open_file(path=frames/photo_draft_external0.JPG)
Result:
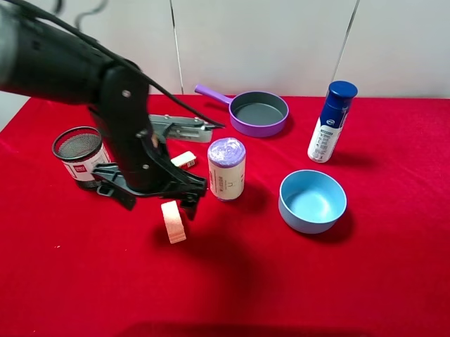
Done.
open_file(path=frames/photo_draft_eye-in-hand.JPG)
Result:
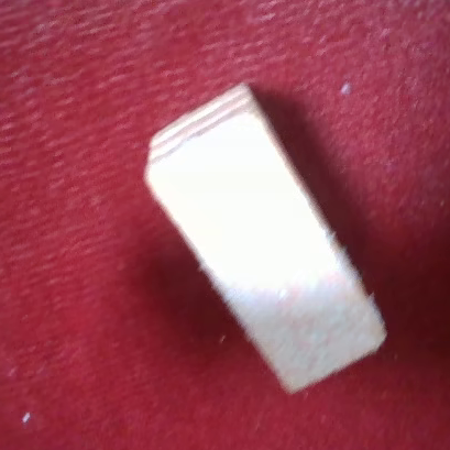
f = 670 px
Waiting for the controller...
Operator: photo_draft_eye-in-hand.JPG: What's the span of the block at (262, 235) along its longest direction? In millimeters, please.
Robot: around 70 mm
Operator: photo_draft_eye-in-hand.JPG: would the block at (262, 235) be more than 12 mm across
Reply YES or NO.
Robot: YES
